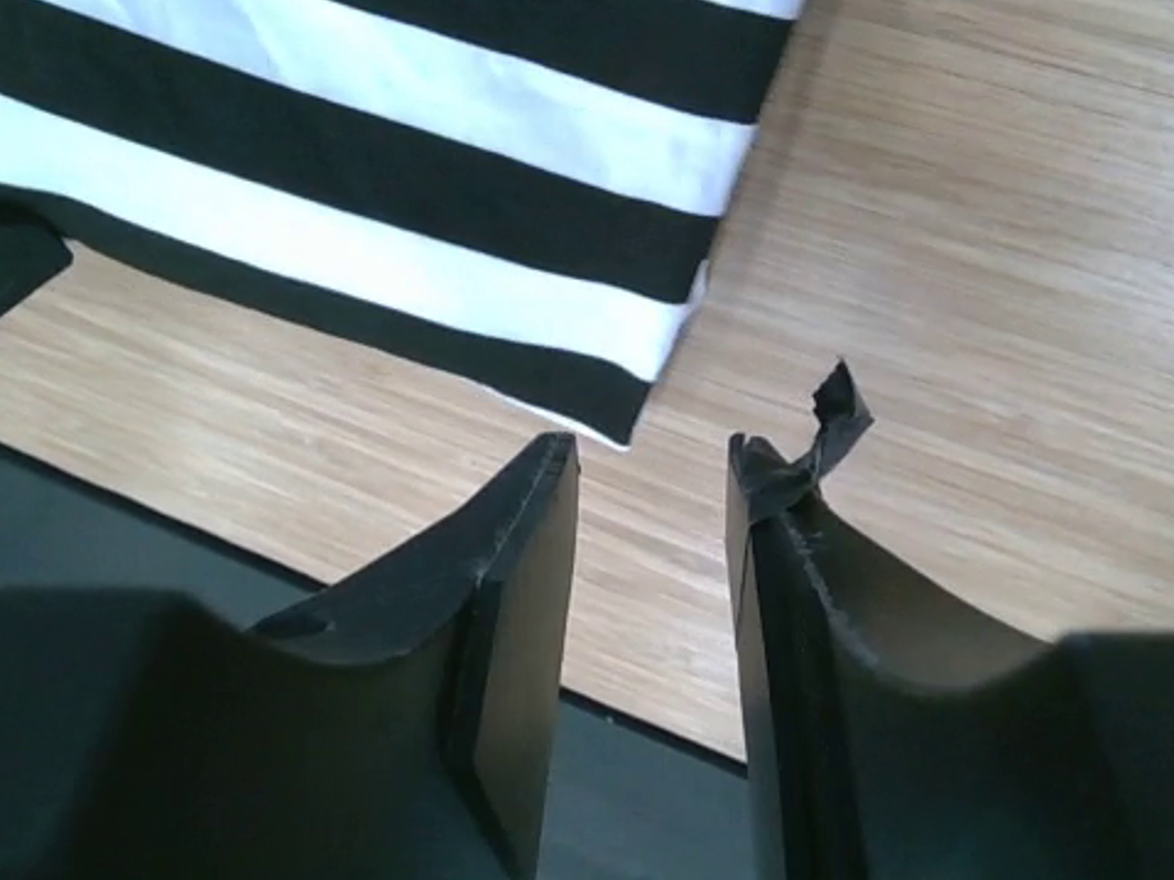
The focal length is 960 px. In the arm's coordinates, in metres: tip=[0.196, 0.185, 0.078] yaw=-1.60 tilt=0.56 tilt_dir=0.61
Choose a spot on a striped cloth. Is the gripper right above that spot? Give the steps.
Striped cloth: pixel (386, 45)
Going straight down, the gripper lands at: (761, 299)
Offset right in the picture ≈ -0.070 m
Offset up in the picture ≈ 0.052 m
Picture right, in the arm's axes = (cos(yaw), sin(yaw)) = (cos(-1.60), sin(-1.60)) = (-0.029, -1.000)
Picture up, in the arm's axes = (-sin(yaw), cos(yaw)) = (1.000, -0.029)
Move = offset right × picture right + offset up × picture up = -0.070 × (-0.029, -1.000) + 0.052 × (1.000, -0.029) = (0.054, 0.068) m
Goal = tip + move = (0.196, 0.185) + (0.054, 0.068) = (0.250, 0.253) m
Distance to move = √(0.054² + 0.068²) = 0.087 m
Lined up (within 0.02 m)? 0.087 ≥ 0.02, so no
